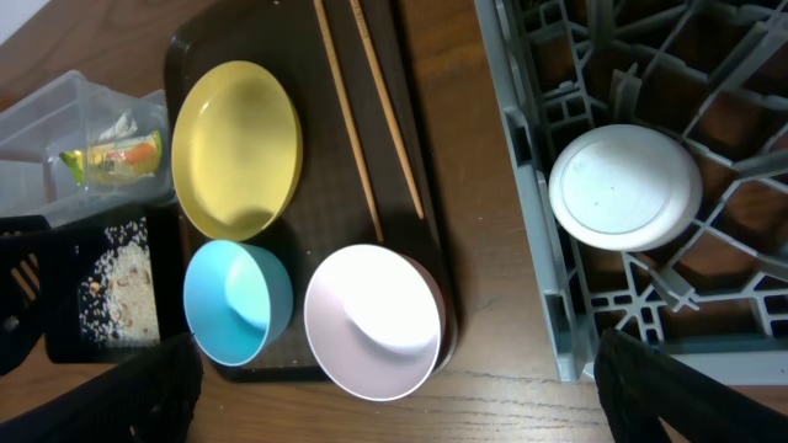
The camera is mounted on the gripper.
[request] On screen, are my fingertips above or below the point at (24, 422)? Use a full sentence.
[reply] In the image, the fingertips are above the point at (24, 422).
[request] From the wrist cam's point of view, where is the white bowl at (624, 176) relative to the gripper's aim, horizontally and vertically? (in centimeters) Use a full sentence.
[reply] The lateral and vertical move bringing the gripper in line with the white bowl at (624, 176) is 10.8 cm right and 1.3 cm up.
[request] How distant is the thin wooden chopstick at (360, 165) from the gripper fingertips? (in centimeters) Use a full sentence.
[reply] The straight-line distance between the gripper tips and the thin wooden chopstick at (360, 165) is 27.3 cm.
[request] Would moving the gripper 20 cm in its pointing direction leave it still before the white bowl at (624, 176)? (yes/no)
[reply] No.
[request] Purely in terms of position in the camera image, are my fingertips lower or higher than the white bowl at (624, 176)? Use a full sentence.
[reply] In the camera image, the fingertips appear lower than the white bowl at (624, 176).
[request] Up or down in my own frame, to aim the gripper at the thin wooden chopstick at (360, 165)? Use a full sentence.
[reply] In the gripper's frame, the vertical direction toward the thin wooden chopstick at (360, 165) is down.
